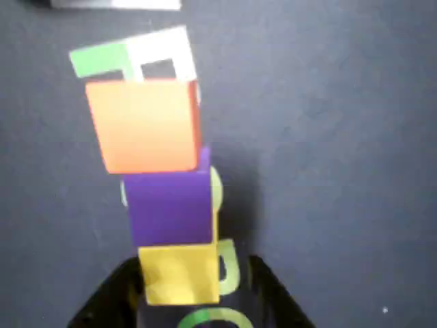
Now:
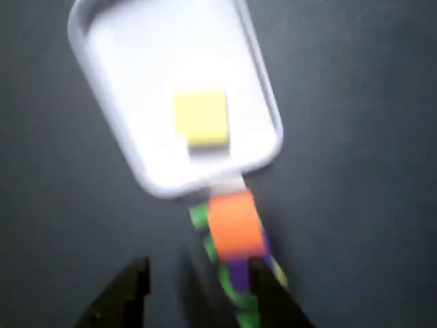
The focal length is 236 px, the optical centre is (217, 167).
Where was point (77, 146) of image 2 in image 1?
out of view
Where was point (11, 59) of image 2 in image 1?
out of view
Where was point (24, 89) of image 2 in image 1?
out of view
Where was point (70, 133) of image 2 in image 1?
out of view
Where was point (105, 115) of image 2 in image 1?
out of view
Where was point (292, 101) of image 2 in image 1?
out of view
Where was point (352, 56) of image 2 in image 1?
out of view
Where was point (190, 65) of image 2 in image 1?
out of view
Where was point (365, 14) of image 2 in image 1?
out of view
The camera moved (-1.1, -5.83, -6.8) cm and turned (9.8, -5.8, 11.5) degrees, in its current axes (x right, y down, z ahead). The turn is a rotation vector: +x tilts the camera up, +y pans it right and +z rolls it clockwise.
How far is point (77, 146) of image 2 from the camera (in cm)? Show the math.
In image 1: out of view, so can't triangulate
Depth by eye ≈ 20.4 cm
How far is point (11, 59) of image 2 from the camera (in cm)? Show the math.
In image 1: out of view, so can't triangulate
Depth by eye ≈ 19.7 cm
